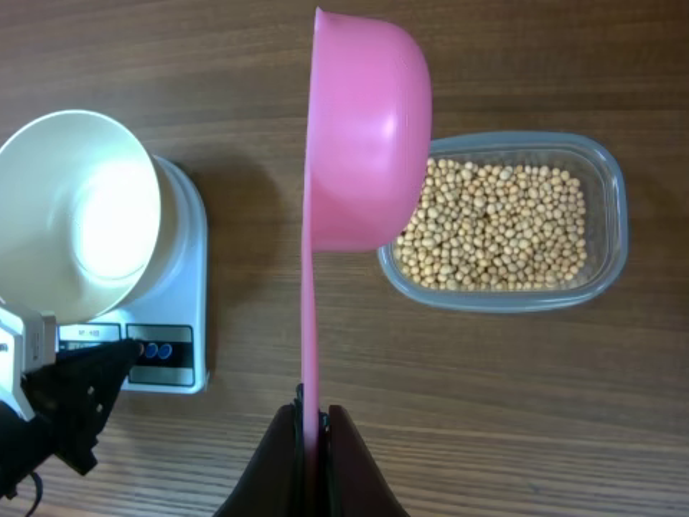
Q1. What's the z-distance of the pink scoop located at (365, 122) from the camera in mm?
A1. It's roughly 100 millimetres from the lens.

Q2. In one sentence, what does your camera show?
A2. It shows a pink scoop held over a wood-grain surface, between a white bowl on a scale and a clear container of beige beans.

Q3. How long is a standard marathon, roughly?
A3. About 42 kilometres

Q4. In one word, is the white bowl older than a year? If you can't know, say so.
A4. Unknown

Q5. How far does the camera sit from the spot at pixel (266, 105) in mm?
A5. 434 millimetres from the camera.

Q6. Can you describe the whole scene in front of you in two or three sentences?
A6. I'm looking down at a brown wood-grain surface, with a pink scoop held in my gripper. On the right is a clear container of small, round, beige beans, and on the left is a white bowl on a kitchen scale. Part of some black and white equipment shows at the lower left.

